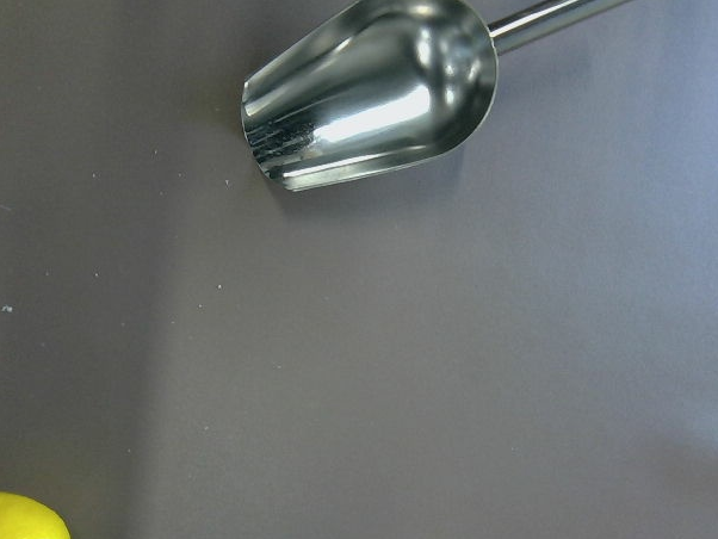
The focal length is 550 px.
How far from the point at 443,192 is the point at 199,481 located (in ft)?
0.761

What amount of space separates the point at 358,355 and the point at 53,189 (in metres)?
0.203

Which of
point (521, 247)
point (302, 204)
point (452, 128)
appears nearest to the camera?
point (452, 128)

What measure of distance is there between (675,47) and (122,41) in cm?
35.4

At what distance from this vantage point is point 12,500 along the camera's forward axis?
0.959ft

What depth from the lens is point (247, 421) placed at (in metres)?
0.337

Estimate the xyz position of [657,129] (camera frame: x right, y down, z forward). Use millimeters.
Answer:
(201, -94, 370)

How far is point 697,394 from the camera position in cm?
38.4

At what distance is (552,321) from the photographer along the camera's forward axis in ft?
1.196

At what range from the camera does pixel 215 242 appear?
32.9cm

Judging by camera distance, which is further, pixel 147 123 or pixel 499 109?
pixel 499 109

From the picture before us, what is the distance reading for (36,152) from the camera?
31.1 centimetres

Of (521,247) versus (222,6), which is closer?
(222,6)

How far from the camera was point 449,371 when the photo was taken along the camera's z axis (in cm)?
35.5

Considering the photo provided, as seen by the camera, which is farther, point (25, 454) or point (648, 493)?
point (648, 493)

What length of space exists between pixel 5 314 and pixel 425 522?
0.930 ft

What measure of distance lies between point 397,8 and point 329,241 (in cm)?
13.8

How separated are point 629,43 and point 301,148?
0.762 feet

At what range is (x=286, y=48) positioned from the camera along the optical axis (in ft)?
1.084

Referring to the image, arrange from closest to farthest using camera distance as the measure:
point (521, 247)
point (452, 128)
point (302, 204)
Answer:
point (452, 128) < point (302, 204) < point (521, 247)

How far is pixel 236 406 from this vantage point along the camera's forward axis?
335mm

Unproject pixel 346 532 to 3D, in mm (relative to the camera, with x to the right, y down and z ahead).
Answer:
(-8, 166, 350)

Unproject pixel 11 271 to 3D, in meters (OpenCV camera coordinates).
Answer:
(-0.197, 0.001, 0.312)
